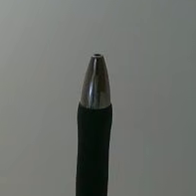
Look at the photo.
<question>So is the pen @ (x=92, y=140) further from the camera than 10 cm, would you say?</question>
<answer>yes</answer>
<question>Report the depth value at point (x=139, y=64).</question>
<answer>41.1 cm</answer>
<question>Where along the depth axis is point (x=141, y=181), counting from the camera?</question>
<answer>43.8 cm</answer>
<question>Which object has the greater depth, point (x=27, y=161) or point (x=170, y=179)?</question>
<answer>point (x=27, y=161)</answer>
<question>I want to know how far point (x=41, y=149) is from the camera.</question>
<answer>51.1 cm</answer>
<question>Give me the direct distance from the pen @ (x=92, y=140) to point (x=72, y=62).</question>
<answer>32.3 cm</answer>
<question>Point (x=41, y=149) and point (x=170, y=179): distance?</question>
<answer>17.9 cm</answer>
<question>please estimate depth for point (x=72, y=62)</question>
<answer>45.5 cm</answer>
